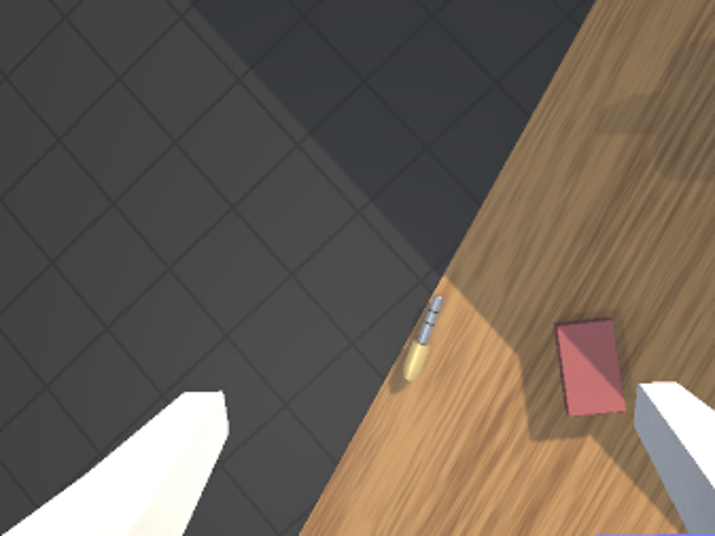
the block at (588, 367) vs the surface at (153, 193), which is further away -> Probably the surface at (153, 193).
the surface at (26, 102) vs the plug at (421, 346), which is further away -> Probably the surface at (26, 102).
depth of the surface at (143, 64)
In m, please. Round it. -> The surface at (143, 64) sits about 0.39m away.
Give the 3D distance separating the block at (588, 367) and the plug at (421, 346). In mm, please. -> Roughly 94mm.
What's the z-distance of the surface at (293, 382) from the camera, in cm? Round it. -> I'd estimate 38cm.
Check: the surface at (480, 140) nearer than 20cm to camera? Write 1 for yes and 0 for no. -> 0
